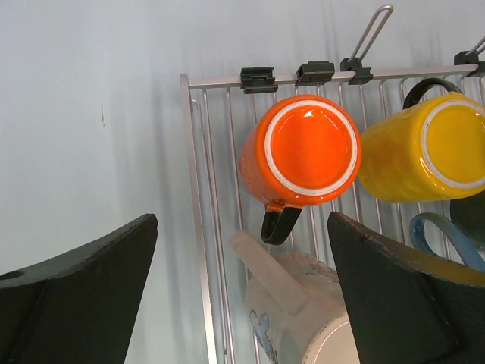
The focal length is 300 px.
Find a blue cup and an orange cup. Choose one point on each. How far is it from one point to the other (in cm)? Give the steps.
Blue cup: pixel (468, 254), depth ≈ 23.2 cm
Orange cup: pixel (300, 161), depth ≈ 21.4 cm
Gap in the image plane ≈ 15.5 cm
Depth gap = 23.2 - 21.4 = 1.8 cm
Total distance = sqrt(gap in the image plane^2 + depth gap^2) = sqrt(15.5^2 + 1.8^2) = 15.6 cm
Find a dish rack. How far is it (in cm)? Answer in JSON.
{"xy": [221, 114], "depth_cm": 33.6}
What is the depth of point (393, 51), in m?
0.365
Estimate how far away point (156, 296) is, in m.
0.313
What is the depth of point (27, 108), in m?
0.315
